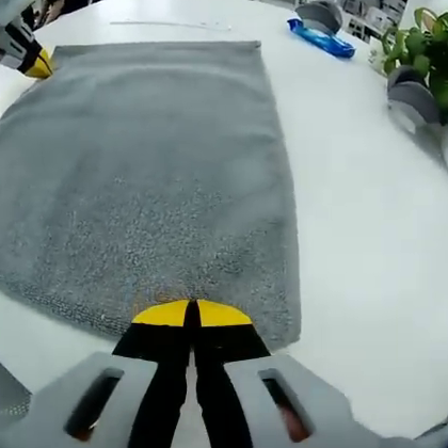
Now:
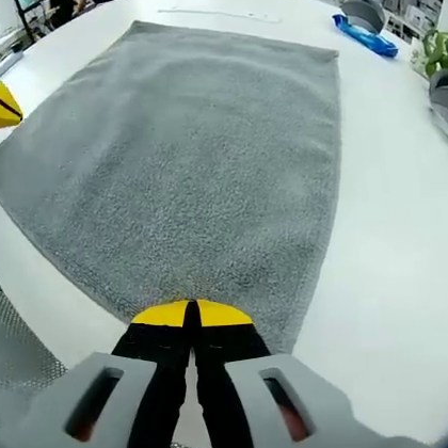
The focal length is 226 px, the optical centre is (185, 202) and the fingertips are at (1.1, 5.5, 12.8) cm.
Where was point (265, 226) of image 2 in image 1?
[236, 213]
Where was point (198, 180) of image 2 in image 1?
[160, 187]
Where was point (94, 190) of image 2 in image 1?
[58, 222]
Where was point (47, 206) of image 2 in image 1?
[13, 251]
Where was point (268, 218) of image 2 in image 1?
[236, 205]
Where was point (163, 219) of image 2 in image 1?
[136, 232]
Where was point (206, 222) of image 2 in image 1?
[179, 224]
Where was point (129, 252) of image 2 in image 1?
[113, 274]
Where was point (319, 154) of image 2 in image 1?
[264, 138]
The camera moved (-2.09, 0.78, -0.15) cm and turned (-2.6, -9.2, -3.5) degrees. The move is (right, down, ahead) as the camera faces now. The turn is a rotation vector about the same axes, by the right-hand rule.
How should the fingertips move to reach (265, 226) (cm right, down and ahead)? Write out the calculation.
Same point in image 1: (236, 213)
Lens distortion: too large to triangulate
Depth ≈ 13.7 cm
Right of the camera ≈ 5.1 cm
Down from the camera ≈ 1.6 cm
Offset = (right, down, depth) - fingertips = (5.1, 1.6, 13.7) - (1.1, 5.5, 12.8) = (4.0, -3.9, 0.9) cm
Between the fingers? no
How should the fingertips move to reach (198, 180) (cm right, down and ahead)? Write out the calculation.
Same point in image 1: (160, 187)
Lens distortion: small
Without the rotation = (160, 187) rotated by (2.6, 9.2, 3.5) degrees = (198, 176)
Shift in y = 176 - 180 = -4 px, too small to triangulate
Depth ≈ 15.8 cm
Right of the camera = (x - centre x) * depth / focal length = (198 - 185) * 15.8 / 226 = 0.9 cm
Down from the camera = (y - centre y) * depth / focal length = (180 - 202) * 15.8 / 226 = -1.5 cm
Offset = (right, down, depth) - fingertips = (0.9, -1.5, 15.8) - (1.1, 5.5, 12.8) = (-0.2, -7.0, 3.0) cm
Between the fingers? no
